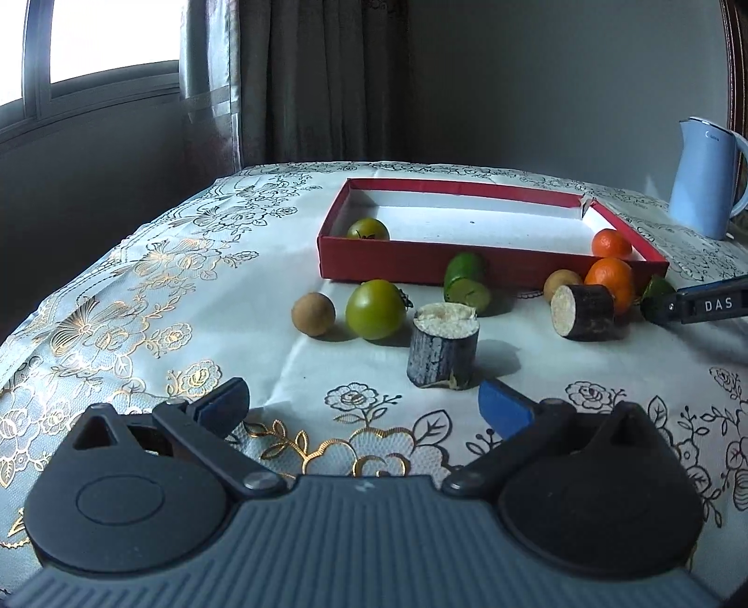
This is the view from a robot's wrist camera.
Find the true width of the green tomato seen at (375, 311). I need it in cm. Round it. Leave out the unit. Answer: 3
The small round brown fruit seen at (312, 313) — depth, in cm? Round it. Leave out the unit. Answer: 19
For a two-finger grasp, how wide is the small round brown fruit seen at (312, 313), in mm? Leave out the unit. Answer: 25
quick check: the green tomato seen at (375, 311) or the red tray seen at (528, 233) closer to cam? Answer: green tomato
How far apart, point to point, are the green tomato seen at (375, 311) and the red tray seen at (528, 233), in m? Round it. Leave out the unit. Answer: 0.24
